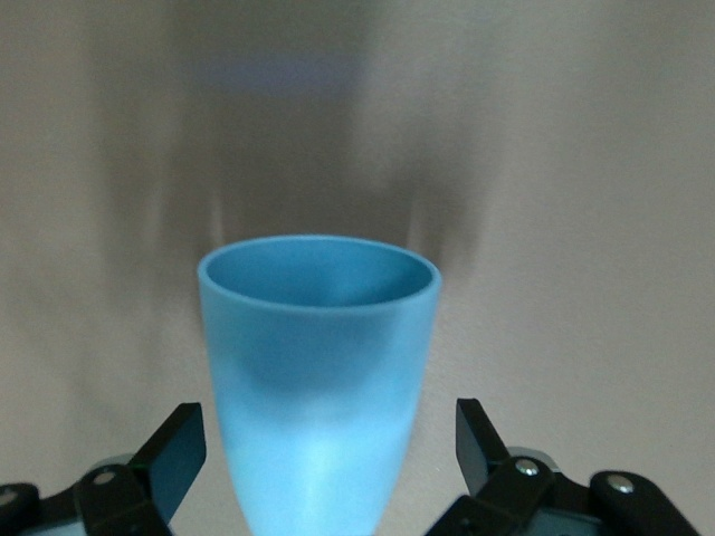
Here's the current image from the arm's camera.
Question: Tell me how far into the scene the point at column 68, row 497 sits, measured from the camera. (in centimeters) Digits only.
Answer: 10.5

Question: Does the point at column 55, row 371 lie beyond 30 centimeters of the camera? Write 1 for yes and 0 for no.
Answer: 0

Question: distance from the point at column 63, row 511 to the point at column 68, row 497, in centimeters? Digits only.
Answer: 0.4

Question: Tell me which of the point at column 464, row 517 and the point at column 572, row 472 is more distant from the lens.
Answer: point at column 572, row 472

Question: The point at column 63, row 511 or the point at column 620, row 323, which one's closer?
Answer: point at column 63, row 511

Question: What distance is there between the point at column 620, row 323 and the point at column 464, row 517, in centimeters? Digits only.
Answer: 15.2

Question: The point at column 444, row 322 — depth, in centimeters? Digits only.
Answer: 19.8

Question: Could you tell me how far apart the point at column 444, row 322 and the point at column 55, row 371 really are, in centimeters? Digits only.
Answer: 18.0

